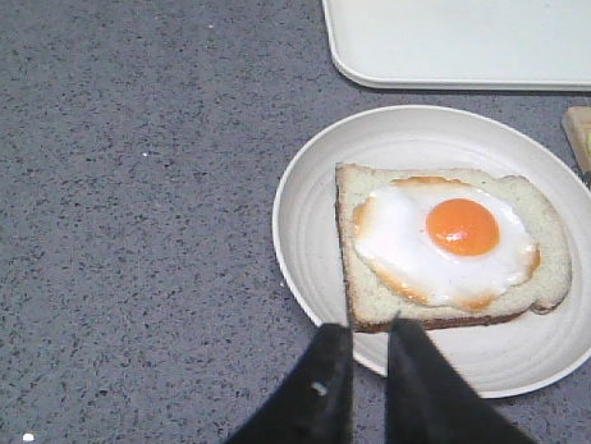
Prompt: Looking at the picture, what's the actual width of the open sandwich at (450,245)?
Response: 14 cm.

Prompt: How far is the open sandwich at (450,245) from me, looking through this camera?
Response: 35 cm.

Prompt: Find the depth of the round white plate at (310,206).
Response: 37 cm.

